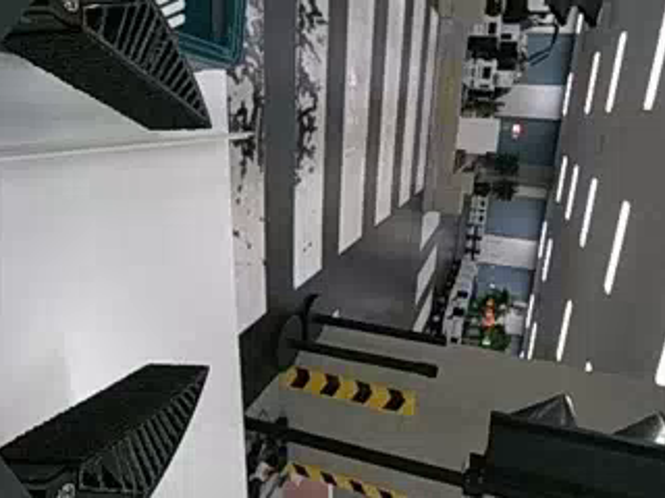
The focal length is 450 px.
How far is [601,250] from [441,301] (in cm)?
409.5

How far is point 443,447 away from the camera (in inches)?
94.23

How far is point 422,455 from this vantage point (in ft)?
8.032

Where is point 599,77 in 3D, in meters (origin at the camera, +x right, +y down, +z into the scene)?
(5.298, -3.410, 8.448)

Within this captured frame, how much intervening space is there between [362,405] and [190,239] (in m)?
2.217

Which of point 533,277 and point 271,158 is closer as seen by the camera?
point 271,158

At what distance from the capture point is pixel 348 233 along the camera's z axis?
3.483 metres

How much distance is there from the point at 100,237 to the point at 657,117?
19.788ft

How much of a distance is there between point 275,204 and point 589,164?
8.047 metres

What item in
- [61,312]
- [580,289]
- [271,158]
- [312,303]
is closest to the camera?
[61,312]

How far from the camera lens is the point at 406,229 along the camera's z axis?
557.4 centimetres

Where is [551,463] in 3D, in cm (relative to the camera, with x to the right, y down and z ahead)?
(76.6, 75.4, 150.7)

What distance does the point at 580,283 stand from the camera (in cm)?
746.8

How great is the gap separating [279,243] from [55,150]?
81.71 inches

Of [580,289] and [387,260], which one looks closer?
[387,260]

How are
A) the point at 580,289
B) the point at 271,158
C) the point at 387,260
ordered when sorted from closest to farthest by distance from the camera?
the point at 271,158 → the point at 387,260 → the point at 580,289

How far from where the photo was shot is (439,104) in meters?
6.418

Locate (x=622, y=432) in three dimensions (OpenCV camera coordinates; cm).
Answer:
(108.8, 69.3, 159.5)

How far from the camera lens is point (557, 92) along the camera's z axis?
12.492 metres

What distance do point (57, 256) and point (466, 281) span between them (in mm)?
11761

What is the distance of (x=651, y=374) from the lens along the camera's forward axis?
391.7cm

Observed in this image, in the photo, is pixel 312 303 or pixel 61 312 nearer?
pixel 61 312

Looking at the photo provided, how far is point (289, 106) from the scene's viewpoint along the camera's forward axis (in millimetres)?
2313
